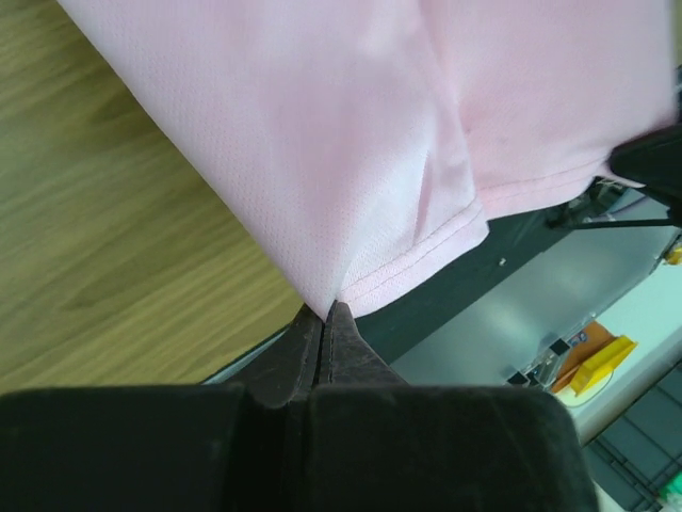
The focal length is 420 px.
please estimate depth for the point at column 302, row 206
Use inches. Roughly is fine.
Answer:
6
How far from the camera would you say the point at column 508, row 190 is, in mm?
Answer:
197
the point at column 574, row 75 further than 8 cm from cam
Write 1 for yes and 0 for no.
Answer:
1
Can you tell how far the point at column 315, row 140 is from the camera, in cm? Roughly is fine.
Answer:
16
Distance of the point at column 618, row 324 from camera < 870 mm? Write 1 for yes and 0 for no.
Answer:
0
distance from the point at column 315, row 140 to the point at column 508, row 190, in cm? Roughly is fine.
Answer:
10
